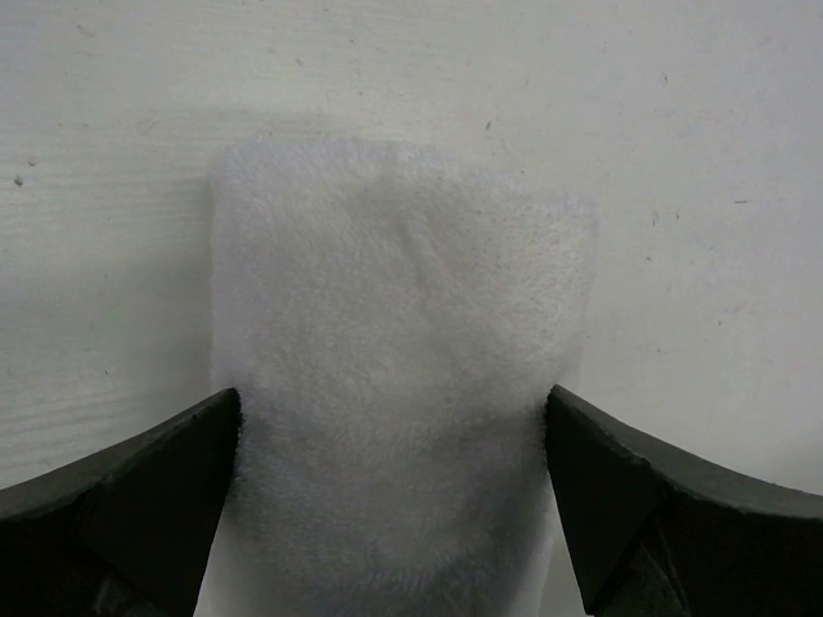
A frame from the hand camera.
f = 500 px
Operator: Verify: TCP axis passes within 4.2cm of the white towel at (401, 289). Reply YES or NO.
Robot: YES.
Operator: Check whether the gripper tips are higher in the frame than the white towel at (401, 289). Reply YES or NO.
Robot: NO.
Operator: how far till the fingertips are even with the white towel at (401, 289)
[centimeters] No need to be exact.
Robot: Approximately 2cm.
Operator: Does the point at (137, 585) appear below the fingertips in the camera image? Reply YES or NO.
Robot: YES.
